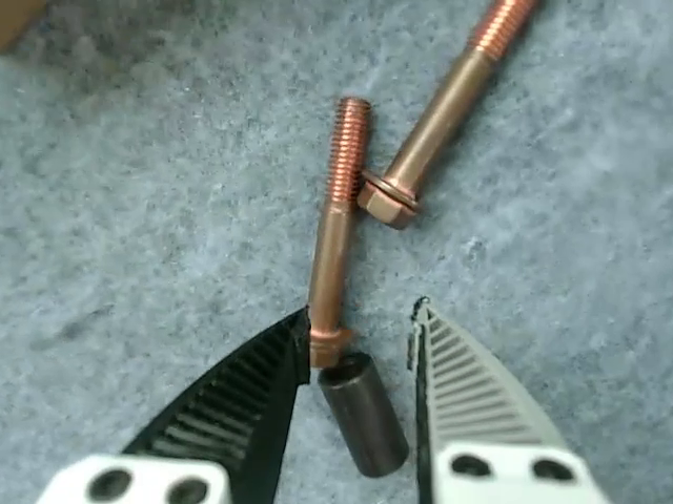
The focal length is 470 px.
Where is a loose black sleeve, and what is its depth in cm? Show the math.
Pixel: (363, 424)
Edge pixels: (340, 361), (391, 473)
Apparent span = sqrt((391 - 340)^2 + (473 - 361)^2) = 123 px
True span: about 3.6 cm
Depth = focal length * true span / apparent span = 470 * 3.6 / 123 = 13.8 cm
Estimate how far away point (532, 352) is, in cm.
14.5
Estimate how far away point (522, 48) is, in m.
0.12
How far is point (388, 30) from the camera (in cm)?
12.4
